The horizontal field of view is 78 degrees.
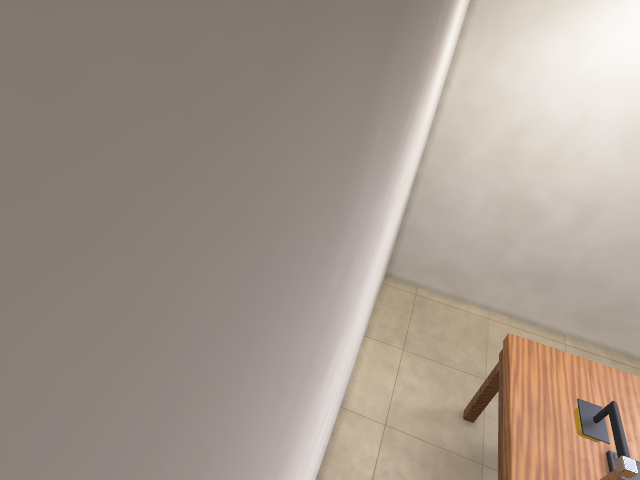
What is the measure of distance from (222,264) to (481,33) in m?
2.567

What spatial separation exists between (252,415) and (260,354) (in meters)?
0.050

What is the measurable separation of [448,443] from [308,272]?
8.686ft

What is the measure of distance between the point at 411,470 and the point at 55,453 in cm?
264.9

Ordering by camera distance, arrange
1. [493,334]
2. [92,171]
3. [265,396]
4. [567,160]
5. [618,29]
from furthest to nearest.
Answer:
1. [493,334]
2. [567,160]
3. [618,29]
4. [265,396]
5. [92,171]

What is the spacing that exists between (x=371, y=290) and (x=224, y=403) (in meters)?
1.296

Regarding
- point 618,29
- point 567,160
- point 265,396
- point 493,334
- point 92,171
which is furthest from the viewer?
point 493,334

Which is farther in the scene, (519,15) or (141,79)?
(519,15)

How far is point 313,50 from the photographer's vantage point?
0.140 meters

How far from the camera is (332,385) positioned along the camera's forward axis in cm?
91.8

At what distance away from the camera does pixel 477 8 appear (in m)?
2.157

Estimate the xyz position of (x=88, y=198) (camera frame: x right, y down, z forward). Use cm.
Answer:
(-3.7, -0.7, 6.4)

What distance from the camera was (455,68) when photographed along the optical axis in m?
2.364

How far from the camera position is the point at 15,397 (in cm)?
6.3

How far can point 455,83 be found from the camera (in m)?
2.412

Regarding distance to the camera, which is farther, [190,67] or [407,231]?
[407,231]

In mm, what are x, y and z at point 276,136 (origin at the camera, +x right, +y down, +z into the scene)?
(-14, -34, 132)

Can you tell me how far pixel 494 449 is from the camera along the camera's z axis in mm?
2458

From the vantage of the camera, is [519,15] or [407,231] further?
[407,231]

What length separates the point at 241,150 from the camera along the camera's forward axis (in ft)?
0.364

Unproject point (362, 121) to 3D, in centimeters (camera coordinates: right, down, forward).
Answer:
(2.9, -8.0, 26.9)

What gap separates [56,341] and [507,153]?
2.832m

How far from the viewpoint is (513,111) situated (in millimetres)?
2392
